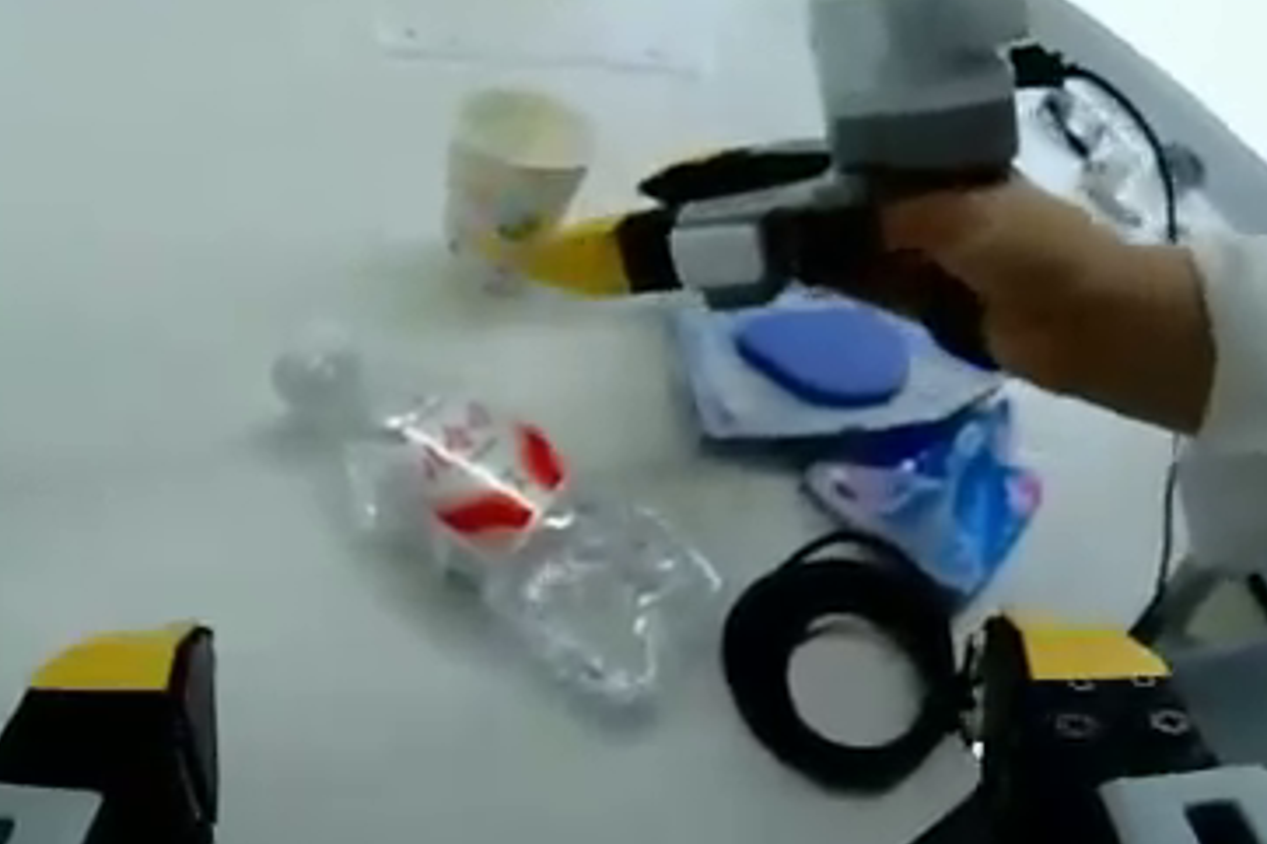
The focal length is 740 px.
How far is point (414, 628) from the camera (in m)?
0.237
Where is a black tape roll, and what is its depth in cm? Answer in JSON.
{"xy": [855, 576], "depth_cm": 28.8}
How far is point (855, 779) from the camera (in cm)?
22.7
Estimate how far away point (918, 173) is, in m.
0.216
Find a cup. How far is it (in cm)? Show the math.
Location: (519, 152)
Endpoints: (477, 277), (539, 91)
Apparent size = √((539 - 477)² + (277 - 91)²) = 196 px
Physical size ≈ 9.7 cm
Depth = focal length × physical size / apparent size = 740 × 9.7 / 196 = 36.6 cm
